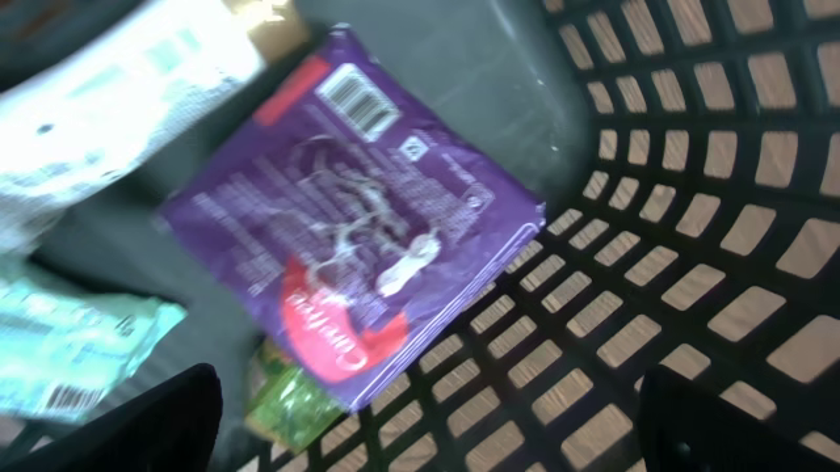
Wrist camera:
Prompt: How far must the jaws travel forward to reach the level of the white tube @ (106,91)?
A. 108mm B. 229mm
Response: A. 108mm

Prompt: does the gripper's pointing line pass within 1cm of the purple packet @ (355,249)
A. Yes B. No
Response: B. No

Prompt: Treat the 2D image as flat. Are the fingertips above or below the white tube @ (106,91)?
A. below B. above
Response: A. below

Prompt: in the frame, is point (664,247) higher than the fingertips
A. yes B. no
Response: A. yes

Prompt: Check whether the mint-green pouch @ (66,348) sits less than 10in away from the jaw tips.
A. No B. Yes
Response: B. Yes

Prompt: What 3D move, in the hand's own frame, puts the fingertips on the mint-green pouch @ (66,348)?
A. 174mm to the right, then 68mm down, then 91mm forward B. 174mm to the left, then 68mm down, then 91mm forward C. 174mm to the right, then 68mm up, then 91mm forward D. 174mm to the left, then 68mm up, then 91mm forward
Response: B. 174mm to the left, then 68mm down, then 91mm forward

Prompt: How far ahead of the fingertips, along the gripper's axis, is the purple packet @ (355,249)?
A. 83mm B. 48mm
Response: A. 83mm

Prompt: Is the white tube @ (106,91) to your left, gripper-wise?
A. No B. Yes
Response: B. Yes

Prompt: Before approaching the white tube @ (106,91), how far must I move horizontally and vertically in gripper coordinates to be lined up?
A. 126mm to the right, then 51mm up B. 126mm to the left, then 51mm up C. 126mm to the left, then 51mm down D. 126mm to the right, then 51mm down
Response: B. 126mm to the left, then 51mm up

